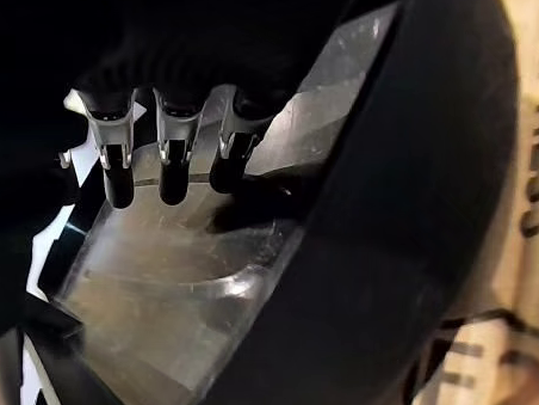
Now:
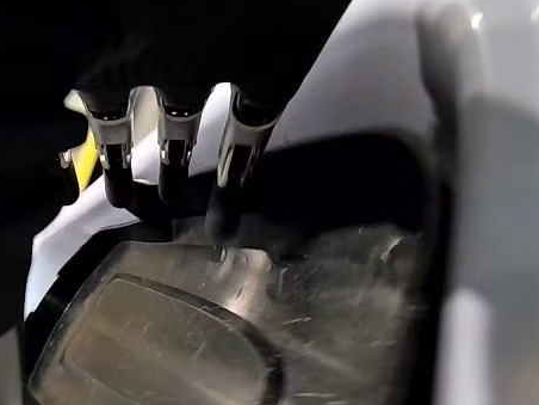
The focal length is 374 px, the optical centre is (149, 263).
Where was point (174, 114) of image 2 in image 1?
on the gripper
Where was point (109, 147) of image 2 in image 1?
on the gripper
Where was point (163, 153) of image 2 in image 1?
on the gripper
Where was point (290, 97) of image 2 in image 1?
on the gripper
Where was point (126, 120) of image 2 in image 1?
on the gripper
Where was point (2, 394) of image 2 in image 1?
on the gripper
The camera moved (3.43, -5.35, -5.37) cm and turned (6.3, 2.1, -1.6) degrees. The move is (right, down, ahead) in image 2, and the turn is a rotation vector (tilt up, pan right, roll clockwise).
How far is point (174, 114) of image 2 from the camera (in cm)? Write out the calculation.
Same point in image 1: it moves with the camera, so can't triangulate
Depth by eye ~ 12.3 cm
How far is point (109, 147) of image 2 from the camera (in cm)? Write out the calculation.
Same point in image 1: it moves with the camera, so can't triangulate
Depth by eye ~ 13.9 cm
